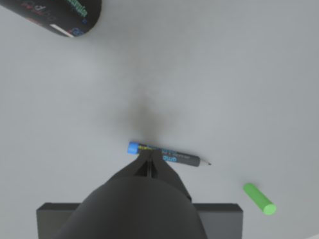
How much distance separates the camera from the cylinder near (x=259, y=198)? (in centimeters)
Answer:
about 20.1 cm
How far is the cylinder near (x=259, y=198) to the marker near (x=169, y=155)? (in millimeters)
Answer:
about 157 mm
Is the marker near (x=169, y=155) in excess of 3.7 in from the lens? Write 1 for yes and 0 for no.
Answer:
1
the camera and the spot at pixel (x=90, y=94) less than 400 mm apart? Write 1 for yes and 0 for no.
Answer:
1
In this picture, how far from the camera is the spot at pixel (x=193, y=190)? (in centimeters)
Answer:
about 22.4 cm
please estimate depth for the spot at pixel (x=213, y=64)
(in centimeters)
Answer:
about 16.9 cm
